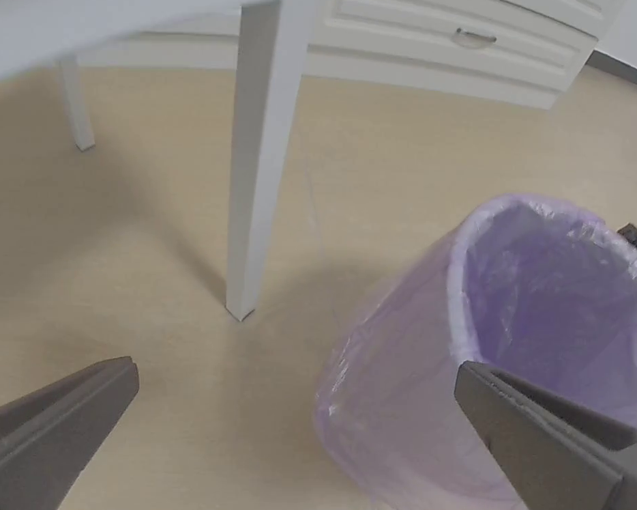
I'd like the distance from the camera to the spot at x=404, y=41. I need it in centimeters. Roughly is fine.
66 centimetres
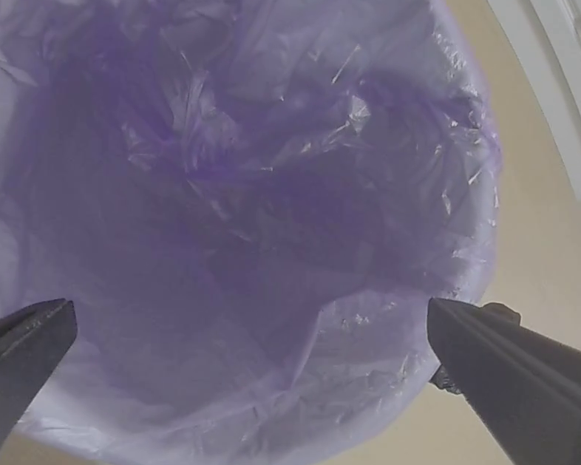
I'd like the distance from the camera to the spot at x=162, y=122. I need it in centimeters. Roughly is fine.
23 centimetres
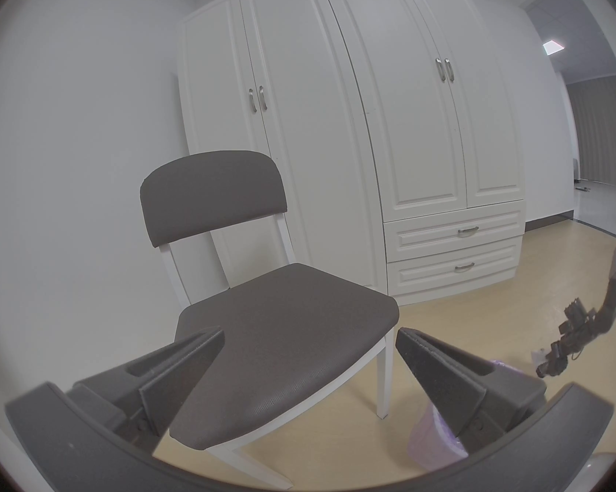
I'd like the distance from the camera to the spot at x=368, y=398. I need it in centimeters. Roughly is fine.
50 centimetres
